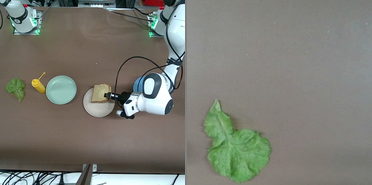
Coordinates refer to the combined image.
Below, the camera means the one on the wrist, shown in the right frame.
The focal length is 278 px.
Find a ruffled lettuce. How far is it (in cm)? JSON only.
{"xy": [236, 149], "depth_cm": 55.1}
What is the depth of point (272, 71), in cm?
53.7
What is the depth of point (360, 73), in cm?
53.0
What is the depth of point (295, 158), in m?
0.560
